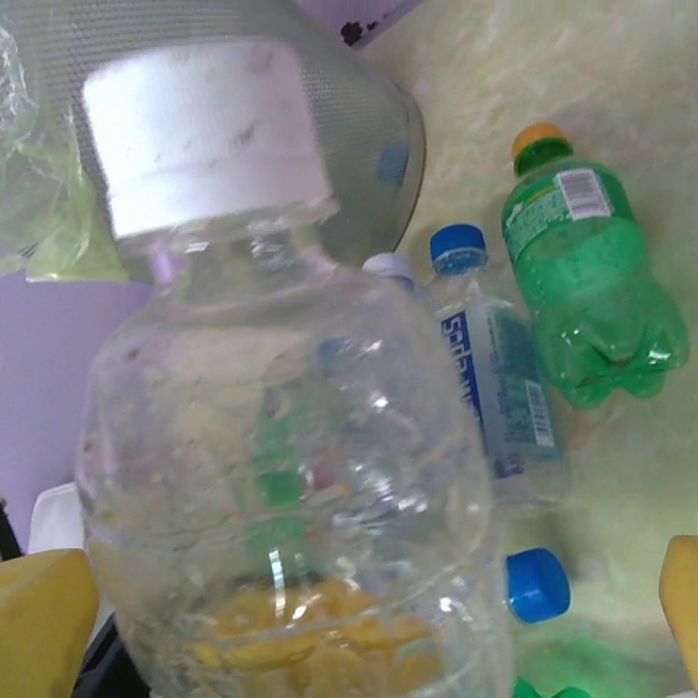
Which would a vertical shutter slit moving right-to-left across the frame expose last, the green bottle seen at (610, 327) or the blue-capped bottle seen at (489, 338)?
The blue-capped bottle.
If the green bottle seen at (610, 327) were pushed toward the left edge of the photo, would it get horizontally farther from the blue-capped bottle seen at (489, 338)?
No.
